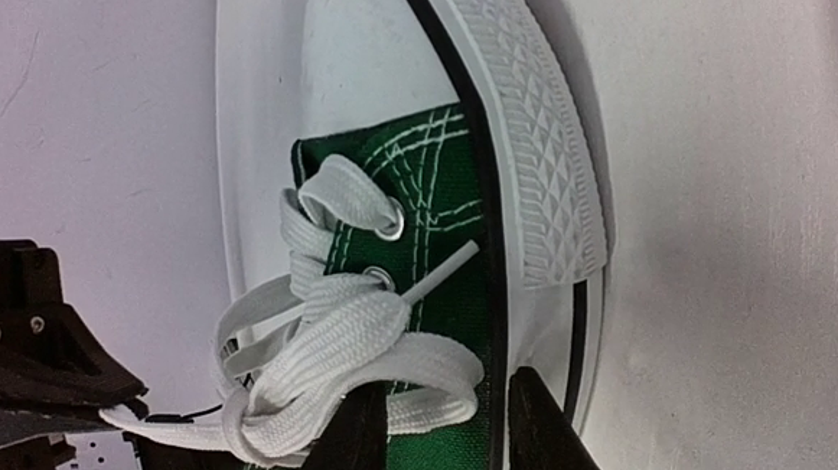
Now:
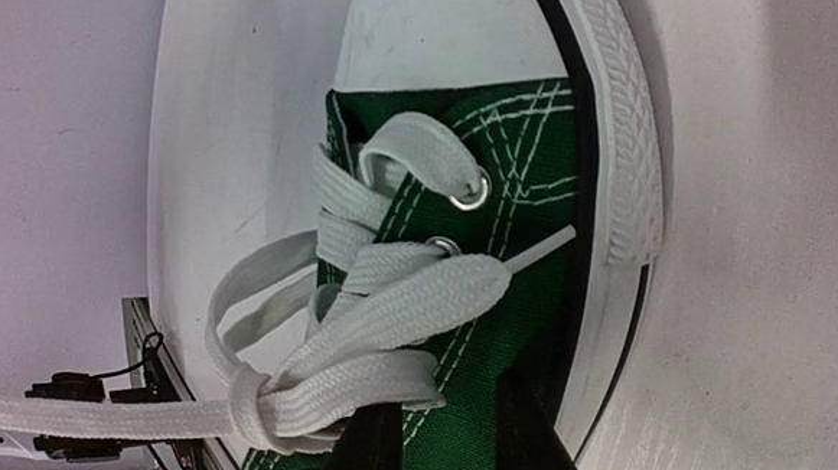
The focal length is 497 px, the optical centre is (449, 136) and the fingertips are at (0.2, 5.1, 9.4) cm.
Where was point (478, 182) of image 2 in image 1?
[393, 213]
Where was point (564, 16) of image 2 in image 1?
[450, 42]
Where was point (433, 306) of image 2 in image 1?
[345, 343]
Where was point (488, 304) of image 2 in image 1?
[391, 340]
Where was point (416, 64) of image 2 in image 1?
[339, 108]
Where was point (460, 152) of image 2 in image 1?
[370, 188]
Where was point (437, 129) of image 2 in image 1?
[350, 168]
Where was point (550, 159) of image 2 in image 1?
[450, 185]
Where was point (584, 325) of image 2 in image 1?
[512, 349]
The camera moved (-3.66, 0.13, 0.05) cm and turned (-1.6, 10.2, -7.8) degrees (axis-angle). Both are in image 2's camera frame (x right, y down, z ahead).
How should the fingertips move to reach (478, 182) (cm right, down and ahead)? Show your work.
Match in image 1: (393, 213)
Lens distortion: small
Corrected for the turn = (393, 213) rotated by (1.6, -10.2, 7.8) degrees = (292, 187)
Shift in x = 292 - 478 = -186 px
Pixels from centre = 292 - 449 = -157 px
Depth = (focal length · move right - pixels from centre · move ahead) / shift = (497 · (-3.66) - (-157) · 0.05) / (-186) = (-1819.02 - (-7.85)) / (-186) = -1811.17 / (-186) = 9.7 cm
Right of the camera = (x - centre x) · depth / focal length = (478 - 449) · 9.7 / 497 = 0.6 cm
Down from the camera = (y - centre y) · depth / focal length = (182 - 136) · 9.7 / 497 = 0.9 cm
Offset = (right, down, depth) - fingertips = (0.6, 0.9, 9.7) - (0.2, 5.1, 9.4) = (0.4, -4.2, 0.3) cm
If I closed now, would that point be between the fingertips? no
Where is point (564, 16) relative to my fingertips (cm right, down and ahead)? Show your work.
Match in image 1: (450, 42)
Lens distortion: small
Corrected for the turn = (450, 42) rotated by (1.6, -10.2, 7.8) degrees = (375, 21)
Shift in x = 375 - 564 = -189 px
Pixels from centre = 375 - 449 = -74 px
Depth = (focal length · move right - pixels from centre · move ahead) / shift = (497 · (-3.66) - (-74) · 0.05) / (-189) = (-1819.02 - (-3.7)) / (-189) = -1815.32 / (-189) = 9.6 cm
Right of the camera = (x - centre x) · depth / focal length = (564 - 449) · 9.6 / 497 = 2.2 cm
Down from the camera = (y - centre y) · depth / focal length = (16 - 136) · 9.6 / 497 = -2.3 cm
Offset = (right, down, depth) - fingertips = (2.2, -2.3, 9.6) - (0.2, 5.1, 9.4) = (2.0, -7.4, 0.2) cm
If I closed now, would that point be between the fingertips? no
